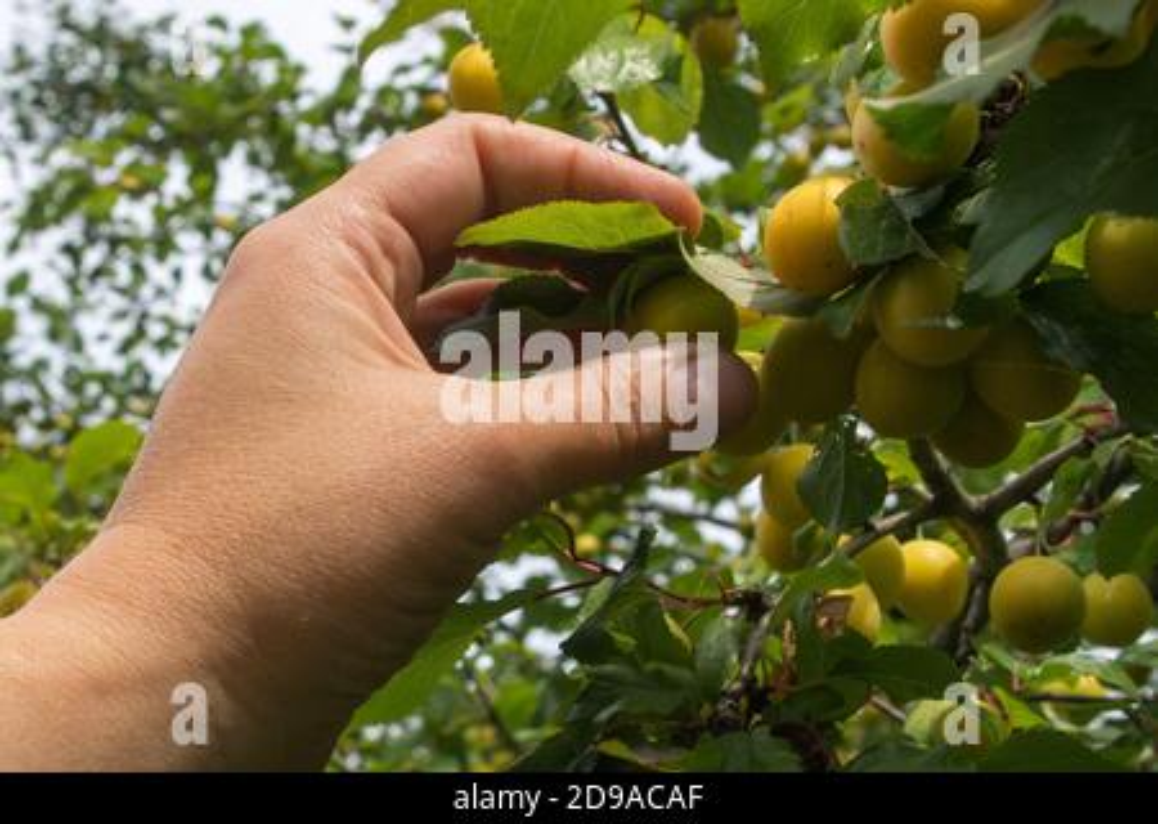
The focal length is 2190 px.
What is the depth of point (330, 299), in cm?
48.9
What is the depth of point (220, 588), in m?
0.461
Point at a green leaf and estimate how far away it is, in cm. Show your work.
Position in the image: (577, 230)
Edges: (459, 235), (680, 230)
Span in pixels = sqrt((680 - 459)^2 + (235 - 230)^2) = 221 px
Actual span ≈ 4.7 cm
Depth = focal length * actual span / span in pixels = 2190 * 4.7 / 221 = 46.6 cm
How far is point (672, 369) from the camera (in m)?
0.470
